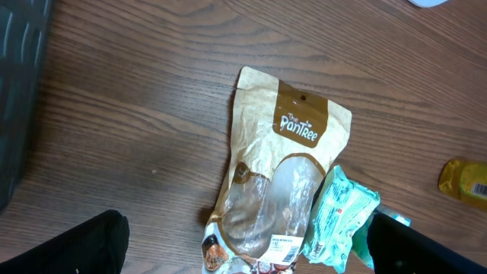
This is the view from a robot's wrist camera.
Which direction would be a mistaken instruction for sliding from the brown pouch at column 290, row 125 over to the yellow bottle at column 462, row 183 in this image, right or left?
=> left
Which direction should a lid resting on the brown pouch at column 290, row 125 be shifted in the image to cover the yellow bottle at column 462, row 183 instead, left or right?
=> right
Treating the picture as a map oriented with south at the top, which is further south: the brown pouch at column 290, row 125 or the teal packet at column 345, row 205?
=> the brown pouch
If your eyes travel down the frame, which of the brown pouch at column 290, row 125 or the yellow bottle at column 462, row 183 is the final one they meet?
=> the yellow bottle
